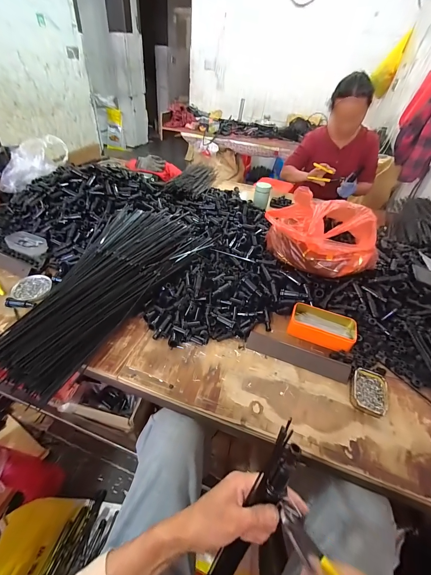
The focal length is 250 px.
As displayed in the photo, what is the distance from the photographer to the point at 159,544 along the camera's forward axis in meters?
0.305

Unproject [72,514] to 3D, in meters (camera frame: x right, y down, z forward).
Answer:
(-0.473, 0.745, 0.842)

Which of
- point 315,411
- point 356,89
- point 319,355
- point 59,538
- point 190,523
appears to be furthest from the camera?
point 356,89

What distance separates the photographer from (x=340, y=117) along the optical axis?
3.644ft

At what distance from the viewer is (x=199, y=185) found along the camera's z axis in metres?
1.116

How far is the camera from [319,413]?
1.623 feet

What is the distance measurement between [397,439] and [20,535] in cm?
101.6

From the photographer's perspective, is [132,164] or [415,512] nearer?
[415,512]

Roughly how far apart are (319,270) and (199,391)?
1.318ft

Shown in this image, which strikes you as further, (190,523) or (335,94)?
(335,94)

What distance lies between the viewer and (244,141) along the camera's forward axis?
208.4 centimetres

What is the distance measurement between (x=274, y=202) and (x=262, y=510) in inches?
42.04

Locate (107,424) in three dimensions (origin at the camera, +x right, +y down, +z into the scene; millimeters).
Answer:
(-407, 512, 956)

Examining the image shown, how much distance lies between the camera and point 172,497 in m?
0.440

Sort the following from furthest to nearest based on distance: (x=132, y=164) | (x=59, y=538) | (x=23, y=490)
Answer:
(x=132, y=164), (x=23, y=490), (x=59, y=538)

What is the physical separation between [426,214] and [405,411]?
90.5 centimetres

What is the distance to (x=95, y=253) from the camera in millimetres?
614

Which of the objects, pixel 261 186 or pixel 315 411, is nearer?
pixel 315 411

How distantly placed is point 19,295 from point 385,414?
84.9 centimetres

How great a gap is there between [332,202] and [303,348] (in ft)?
1.227

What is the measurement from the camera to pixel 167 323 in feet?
1.979

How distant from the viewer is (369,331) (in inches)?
24.76

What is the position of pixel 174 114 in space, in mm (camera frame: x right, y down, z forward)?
(-363, -1513, 2177)
